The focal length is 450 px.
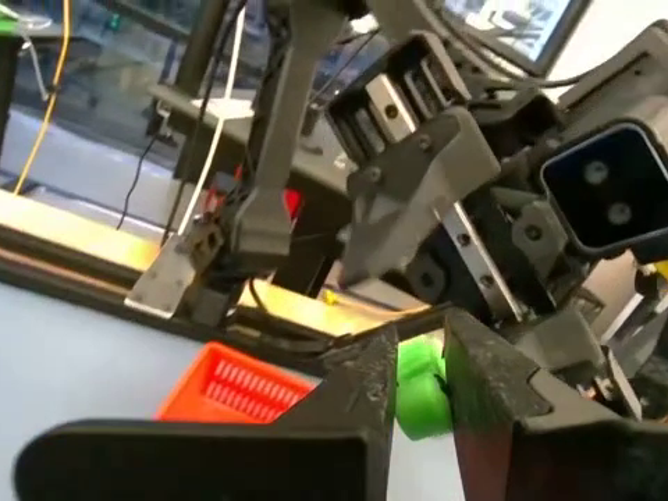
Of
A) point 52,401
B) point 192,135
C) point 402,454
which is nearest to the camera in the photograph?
point 52,401

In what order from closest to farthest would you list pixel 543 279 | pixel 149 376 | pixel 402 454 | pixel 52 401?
1. pixel 543 279
2. pixel 52 401
3. pixel 149 376
4. pixel 402 454

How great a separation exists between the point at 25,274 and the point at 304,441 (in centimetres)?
51.8

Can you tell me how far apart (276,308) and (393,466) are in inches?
9.78

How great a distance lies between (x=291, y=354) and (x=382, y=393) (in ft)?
1.507

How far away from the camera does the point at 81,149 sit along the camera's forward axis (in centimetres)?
251.9

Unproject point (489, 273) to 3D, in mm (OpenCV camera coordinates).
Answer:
(67, 10, 190)

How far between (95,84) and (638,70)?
2.991m

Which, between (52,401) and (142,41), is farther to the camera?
(142,41)

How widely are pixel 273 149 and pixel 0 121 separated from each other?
4.684 feet

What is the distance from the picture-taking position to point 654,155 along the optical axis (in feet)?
0.532

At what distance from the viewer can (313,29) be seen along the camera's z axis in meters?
0.435

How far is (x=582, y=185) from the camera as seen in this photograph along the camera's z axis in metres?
0.179

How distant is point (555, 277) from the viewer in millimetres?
188

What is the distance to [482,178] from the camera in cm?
17.0

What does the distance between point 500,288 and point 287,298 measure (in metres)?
0.469

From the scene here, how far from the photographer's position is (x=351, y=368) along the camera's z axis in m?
0.074

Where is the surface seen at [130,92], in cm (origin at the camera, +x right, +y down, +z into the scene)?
(-118.5, -92.1, 269.6)

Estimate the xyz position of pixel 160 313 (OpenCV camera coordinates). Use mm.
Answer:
(-180, 66, 480)

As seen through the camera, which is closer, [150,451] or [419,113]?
[150,451]

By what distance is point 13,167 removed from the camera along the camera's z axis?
2.007 meters

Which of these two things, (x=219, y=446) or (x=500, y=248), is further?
(x=500, y=248)

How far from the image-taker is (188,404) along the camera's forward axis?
1.260 ft
